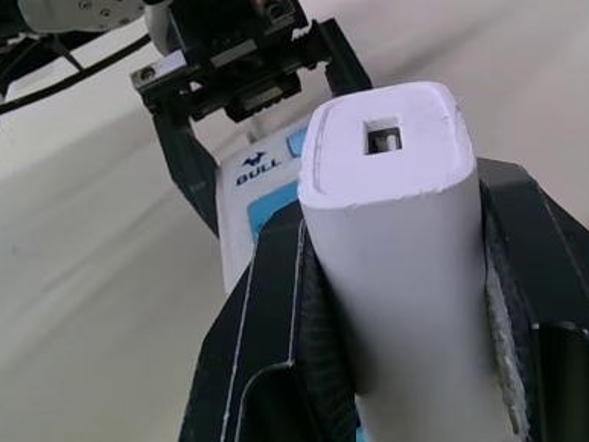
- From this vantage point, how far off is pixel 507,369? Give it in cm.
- The depth is 7.2 cm.
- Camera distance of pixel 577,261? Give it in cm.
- Around 6.3 cm.
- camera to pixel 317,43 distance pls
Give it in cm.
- The depth is 22.9 cm.
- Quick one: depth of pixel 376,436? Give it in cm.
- It's about 8.8 cm away.
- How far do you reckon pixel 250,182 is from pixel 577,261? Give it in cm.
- Somewhere around 15.8 cm.
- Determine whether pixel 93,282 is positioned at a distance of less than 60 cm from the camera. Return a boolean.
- true
